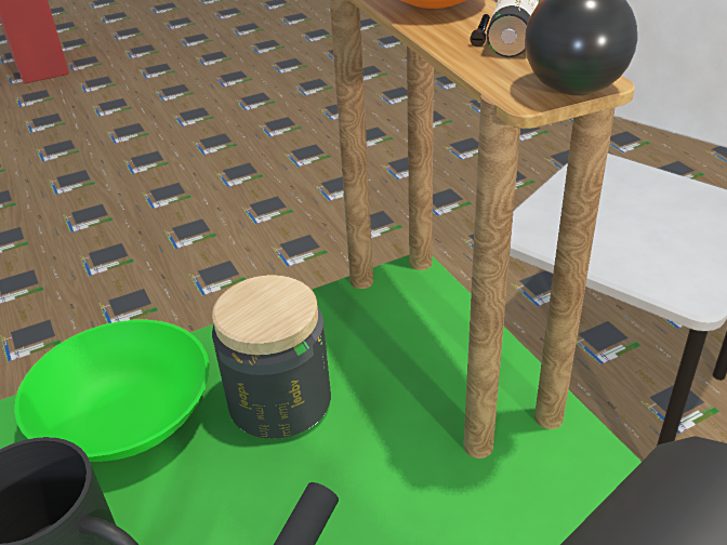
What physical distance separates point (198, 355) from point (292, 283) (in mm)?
109

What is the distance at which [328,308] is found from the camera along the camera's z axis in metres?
0.729

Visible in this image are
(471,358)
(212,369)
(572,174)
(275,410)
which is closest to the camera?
(572,174)

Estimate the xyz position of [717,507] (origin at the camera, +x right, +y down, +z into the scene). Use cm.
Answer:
(10.2, 6.8, 22.1)

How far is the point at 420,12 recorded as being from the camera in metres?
0.517

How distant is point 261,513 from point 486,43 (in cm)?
35.4

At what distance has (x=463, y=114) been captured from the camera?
9.323 ft

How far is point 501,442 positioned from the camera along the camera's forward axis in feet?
1.949

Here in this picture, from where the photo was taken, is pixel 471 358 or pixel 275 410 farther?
pixel 275 410

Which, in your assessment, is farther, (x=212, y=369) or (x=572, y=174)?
(x=212, y=369)

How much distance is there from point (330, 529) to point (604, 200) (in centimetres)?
114.5

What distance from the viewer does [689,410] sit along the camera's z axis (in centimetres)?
168.1

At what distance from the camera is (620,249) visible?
4.575 ft

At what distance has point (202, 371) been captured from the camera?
62.3 cm

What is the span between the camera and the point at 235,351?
559 millimetres

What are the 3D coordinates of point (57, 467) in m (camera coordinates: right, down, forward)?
(-0.202, 0.129, 0.523)

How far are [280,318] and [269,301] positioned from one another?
0.022m
